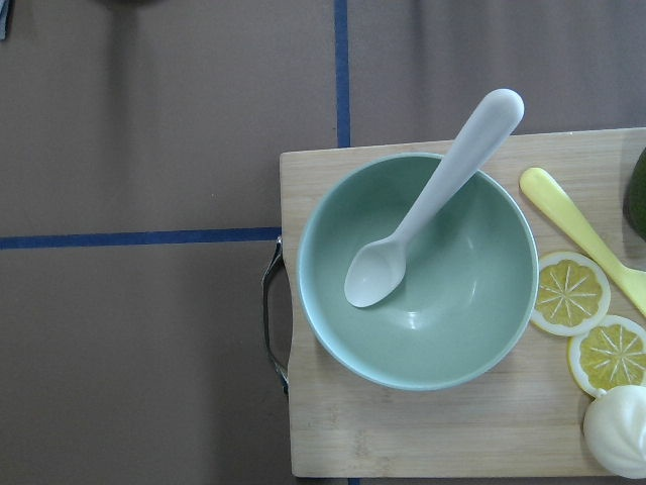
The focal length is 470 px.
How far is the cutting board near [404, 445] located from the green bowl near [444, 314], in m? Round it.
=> ~0.10 m.
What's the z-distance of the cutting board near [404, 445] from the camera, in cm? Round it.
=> ~33 cm.
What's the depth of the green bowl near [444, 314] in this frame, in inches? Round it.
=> ~12 in.
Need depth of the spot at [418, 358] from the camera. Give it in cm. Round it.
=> ~29 cm.
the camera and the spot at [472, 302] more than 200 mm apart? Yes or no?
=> Yes.
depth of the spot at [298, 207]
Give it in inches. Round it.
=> ~14 in.
